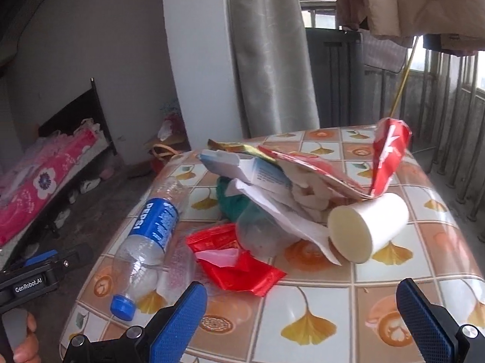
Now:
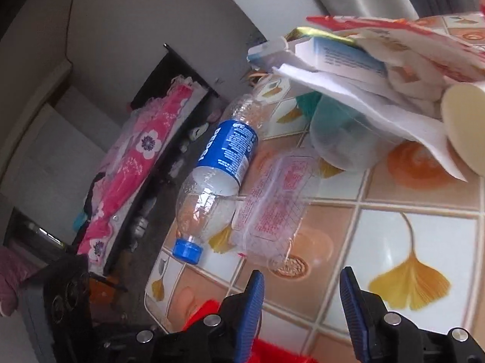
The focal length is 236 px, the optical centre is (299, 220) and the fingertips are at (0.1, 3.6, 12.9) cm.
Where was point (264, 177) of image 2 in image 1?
[182, 254]
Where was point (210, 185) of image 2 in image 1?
[144, 254]
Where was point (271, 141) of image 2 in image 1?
[188, 224]
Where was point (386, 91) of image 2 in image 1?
[289, 200]
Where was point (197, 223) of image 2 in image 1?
[130, 286]
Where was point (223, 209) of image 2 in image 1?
[149, 277]
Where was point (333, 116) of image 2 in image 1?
[253, 218]
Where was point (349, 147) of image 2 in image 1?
[260, 240]
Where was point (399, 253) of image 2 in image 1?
[299, 311]
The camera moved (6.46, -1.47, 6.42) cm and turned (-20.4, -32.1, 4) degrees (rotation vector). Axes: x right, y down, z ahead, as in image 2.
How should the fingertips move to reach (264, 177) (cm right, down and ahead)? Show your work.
In image 1: (182, 254)
Lens distortion: too large to triangulate
Depth ≈ 27.3 cm
Right of the camera = (x − centre x) × depth ÷ focal length = (264 − 299) × 27.3 ÷ 236 = -4.0 cm
Down from the camera = (y − centre y) × depth ÷ focal length = (177 − 220) × 27.3 ÷ 236 = -5.0 cm
From the fingertips = (right, down, depth) − fingertips = (-4.0, -5.0, 27.3) − (0.1, 3.6, 12.9) = (-4.1, -8.6, 14.4) cm
Between the fingers? no
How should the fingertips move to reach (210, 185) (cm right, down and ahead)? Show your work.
In image 1: (144, 254)
Lens distortion: too large to triangulate
Depth ≈ 23.6 cm
Right of the camera ≈ -9.4 cm
Down from the camera ≈ -3.7 cm
From the fingertips = (right, down, depth) − fingertips = (-9.4, -3.7, 23.6) − (0.1, 3.6, 12.9) = (-9.5, -7.3, 10.7) cm
Between the fingers? no
